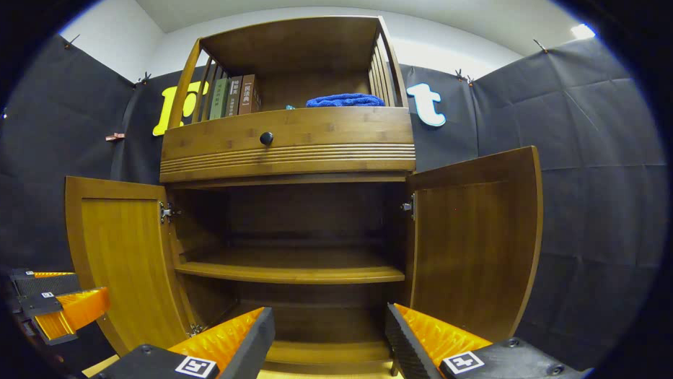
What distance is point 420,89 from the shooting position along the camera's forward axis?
1130 mm

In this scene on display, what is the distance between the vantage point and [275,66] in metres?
0.770

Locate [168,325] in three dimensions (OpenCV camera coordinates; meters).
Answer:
(-0.385, 0.345, 0.334)

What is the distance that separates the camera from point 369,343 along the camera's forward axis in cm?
52.7

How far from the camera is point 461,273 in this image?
0.265 m

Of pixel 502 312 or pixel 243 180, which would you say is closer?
pixel 502 312

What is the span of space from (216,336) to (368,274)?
0.424m

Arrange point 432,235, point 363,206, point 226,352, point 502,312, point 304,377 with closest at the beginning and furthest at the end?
point 226,352 < point 502,312 < point 432,235 < point 304,377 < point 363,206

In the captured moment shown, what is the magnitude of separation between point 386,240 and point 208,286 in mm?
581

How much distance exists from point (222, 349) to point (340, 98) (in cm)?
59.5

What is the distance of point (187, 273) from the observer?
16.85 inches

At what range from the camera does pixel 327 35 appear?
594mm

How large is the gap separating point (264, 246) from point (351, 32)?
2.837 feet

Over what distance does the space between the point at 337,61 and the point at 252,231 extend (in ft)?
2.645

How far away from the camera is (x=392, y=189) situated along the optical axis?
60.4cm

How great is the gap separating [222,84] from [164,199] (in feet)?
1.661

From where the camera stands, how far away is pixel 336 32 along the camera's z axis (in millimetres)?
585

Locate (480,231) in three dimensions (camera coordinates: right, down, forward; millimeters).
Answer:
(174, 53, 236)

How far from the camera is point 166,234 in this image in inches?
16.17

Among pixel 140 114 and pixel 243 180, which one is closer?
pixel 243 180

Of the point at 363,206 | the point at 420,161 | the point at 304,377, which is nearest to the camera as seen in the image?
the point at 304,377

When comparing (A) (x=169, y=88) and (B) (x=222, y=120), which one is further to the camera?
(A) (x=169, y=88)

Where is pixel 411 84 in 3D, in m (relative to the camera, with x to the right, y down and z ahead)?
(0.432, -0.690, 1.153)
